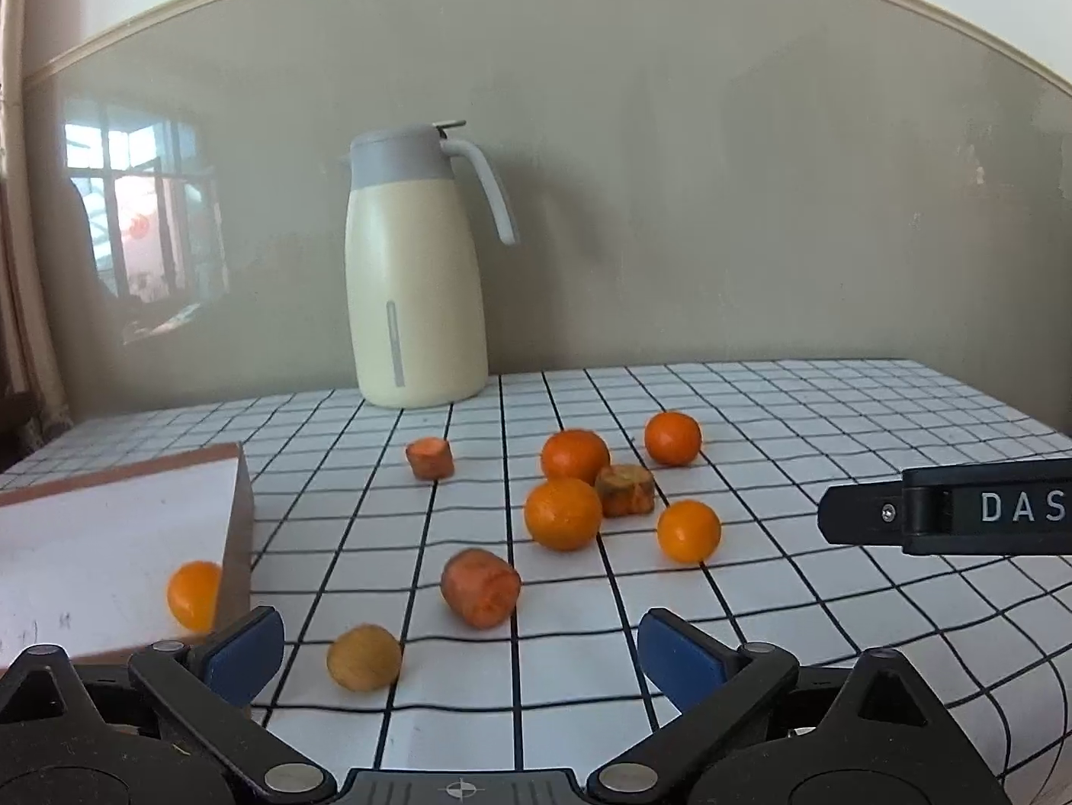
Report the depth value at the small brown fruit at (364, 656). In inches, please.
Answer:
Maybe 7.8 inches.
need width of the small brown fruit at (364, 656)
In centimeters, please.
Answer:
It measures about 2.8 centimeters.
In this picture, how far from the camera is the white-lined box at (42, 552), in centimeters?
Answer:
Somewhere near 31.8 centimeters.
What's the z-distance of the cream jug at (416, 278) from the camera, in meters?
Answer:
It's roughly 0.491 meters from the lens.
